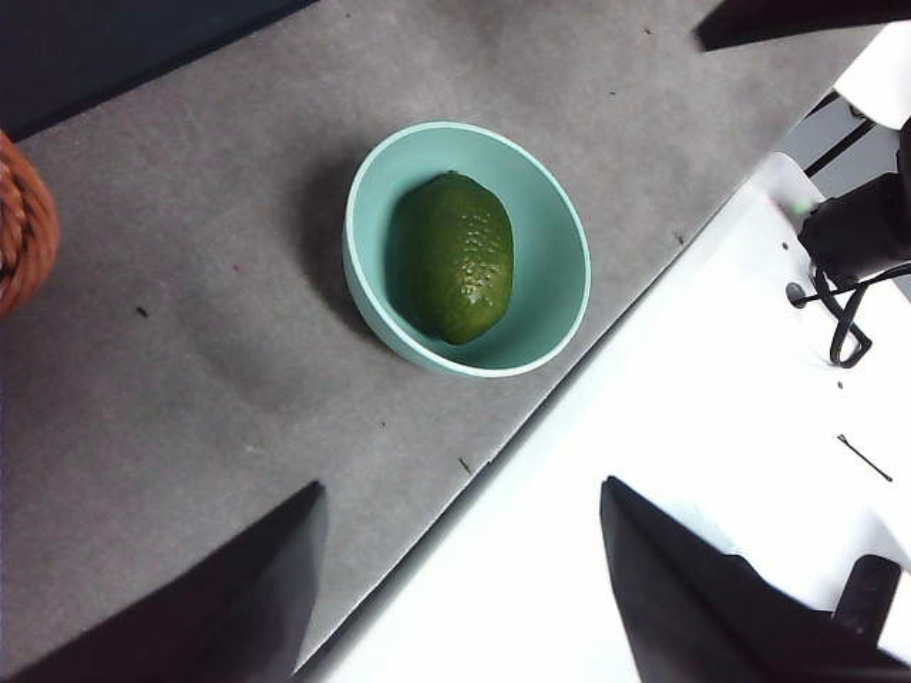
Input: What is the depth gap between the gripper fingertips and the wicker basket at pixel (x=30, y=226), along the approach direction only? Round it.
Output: around 10 cm
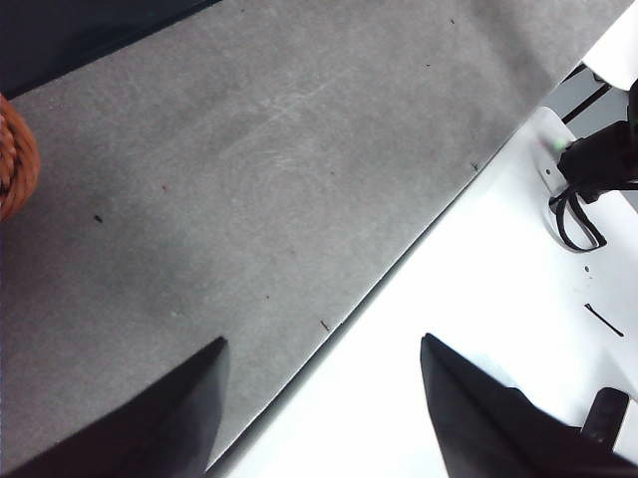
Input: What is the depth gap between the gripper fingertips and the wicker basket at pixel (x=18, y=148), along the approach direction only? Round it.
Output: around 10 cm
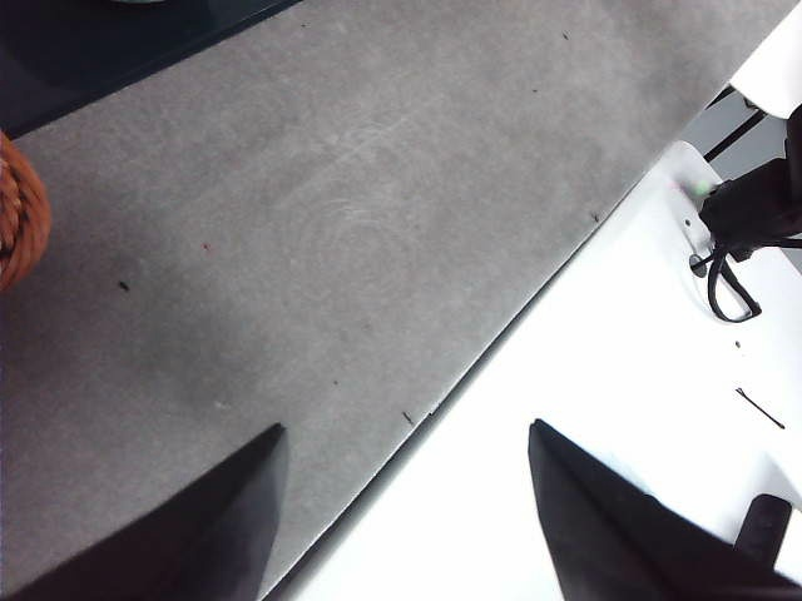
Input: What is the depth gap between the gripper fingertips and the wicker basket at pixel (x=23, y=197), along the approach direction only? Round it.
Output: around 10 cm
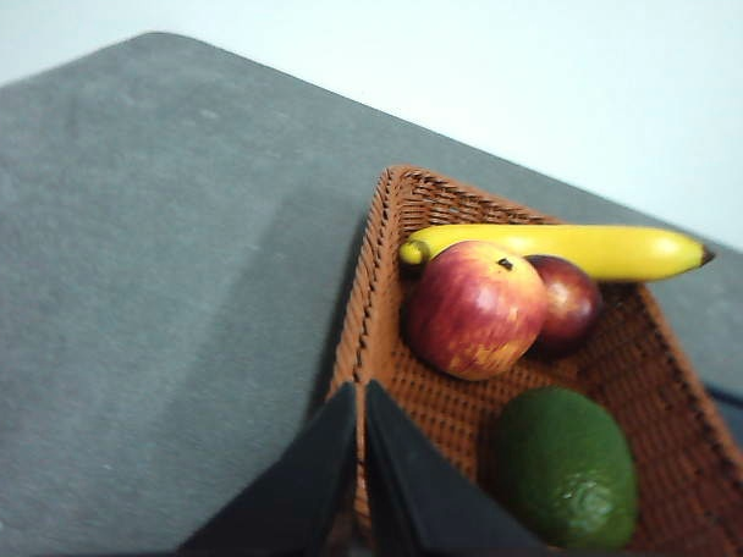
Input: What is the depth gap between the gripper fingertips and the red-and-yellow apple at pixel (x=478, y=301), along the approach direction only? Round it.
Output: around 15 cm
